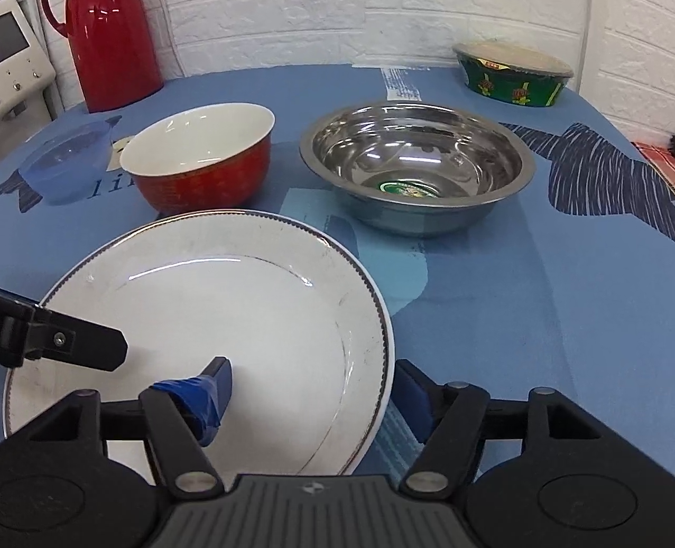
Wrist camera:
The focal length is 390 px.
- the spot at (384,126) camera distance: 26.8 cm
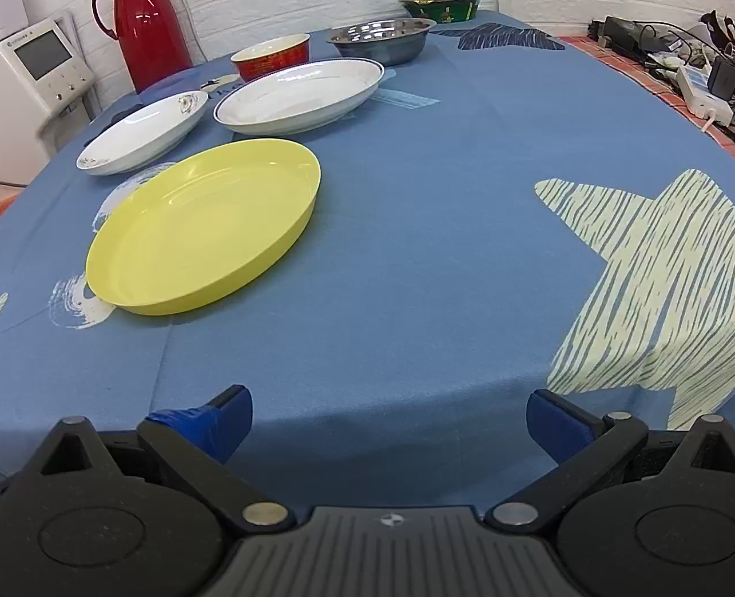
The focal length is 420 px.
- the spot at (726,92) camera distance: 44.0 cm
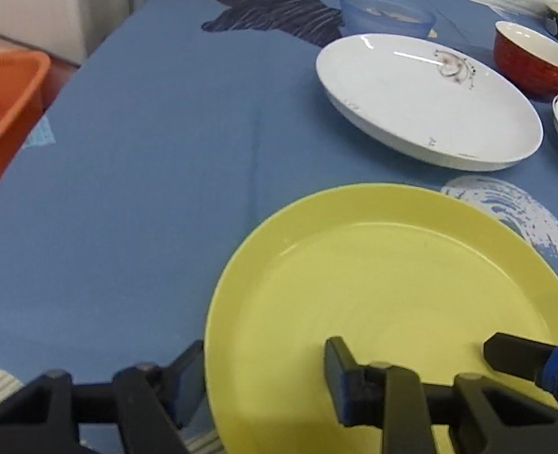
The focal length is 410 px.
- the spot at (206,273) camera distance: 19.5 cm
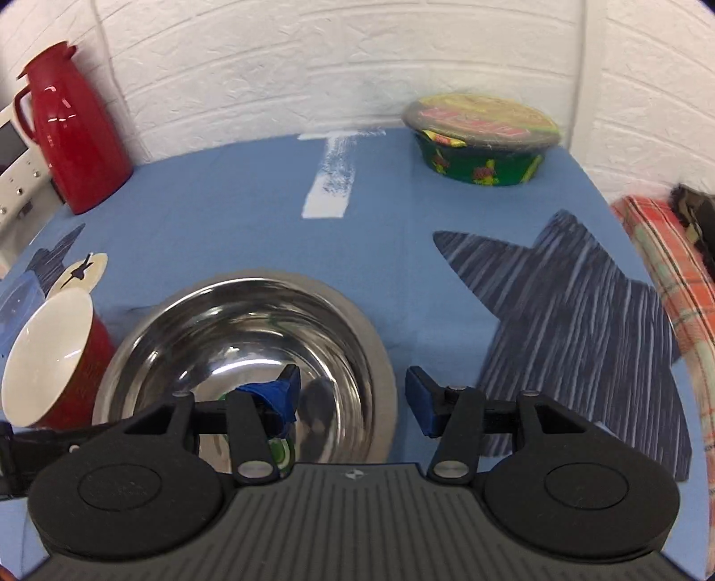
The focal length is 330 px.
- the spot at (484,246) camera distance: 22.8 cm
